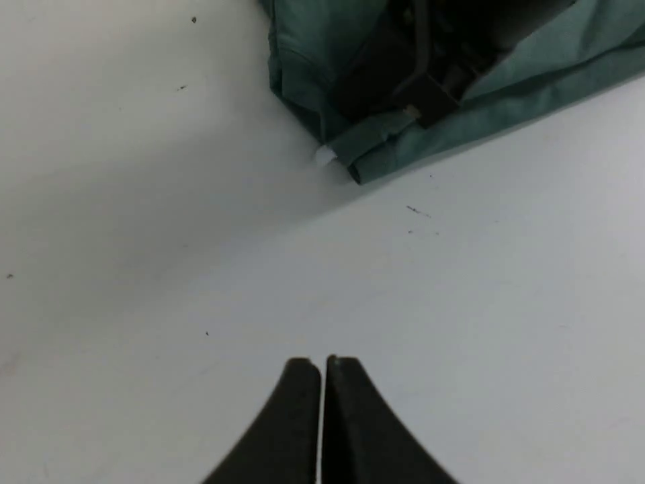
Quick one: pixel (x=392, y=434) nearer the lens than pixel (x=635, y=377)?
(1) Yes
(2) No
1
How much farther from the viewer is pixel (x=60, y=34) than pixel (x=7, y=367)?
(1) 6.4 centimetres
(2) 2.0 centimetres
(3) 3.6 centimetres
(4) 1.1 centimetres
1
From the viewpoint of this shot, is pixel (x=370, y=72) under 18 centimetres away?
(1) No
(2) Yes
1
